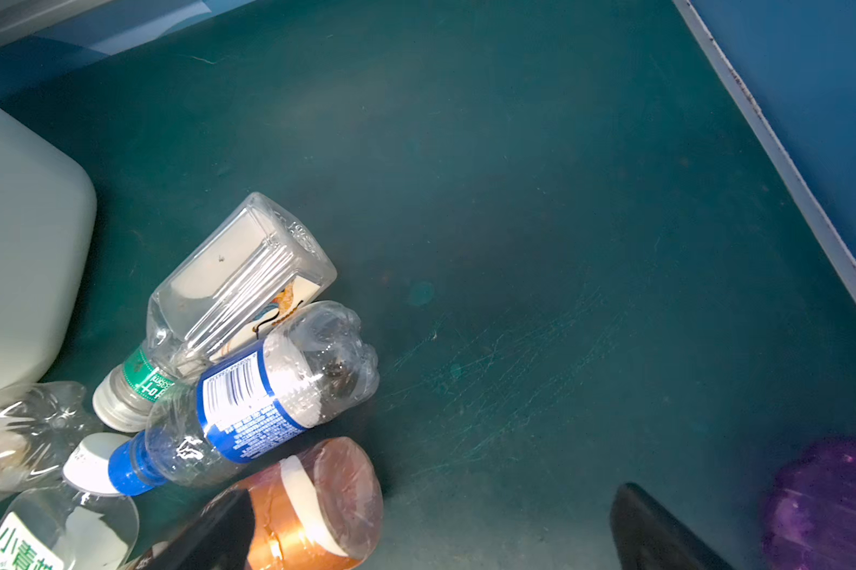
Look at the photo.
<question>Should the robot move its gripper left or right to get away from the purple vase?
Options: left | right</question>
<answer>left</answer>
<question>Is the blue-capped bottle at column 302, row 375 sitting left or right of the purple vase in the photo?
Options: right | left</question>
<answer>left</answer>
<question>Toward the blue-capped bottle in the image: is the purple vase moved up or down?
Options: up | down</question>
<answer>up</answer>
